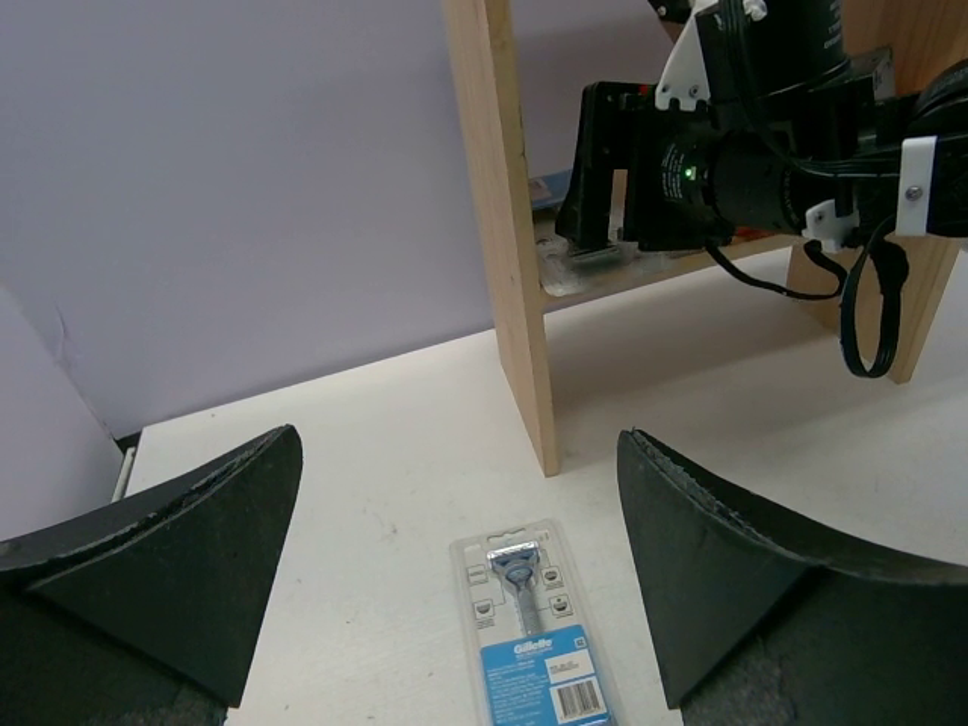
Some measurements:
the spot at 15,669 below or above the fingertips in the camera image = Below
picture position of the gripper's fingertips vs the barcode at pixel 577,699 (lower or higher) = Higher
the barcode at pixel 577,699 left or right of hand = Right
